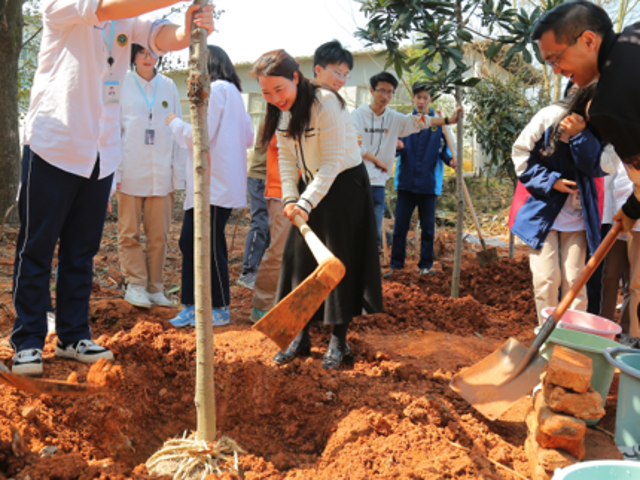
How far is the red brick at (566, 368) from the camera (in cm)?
233.2
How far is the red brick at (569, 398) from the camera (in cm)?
229.1
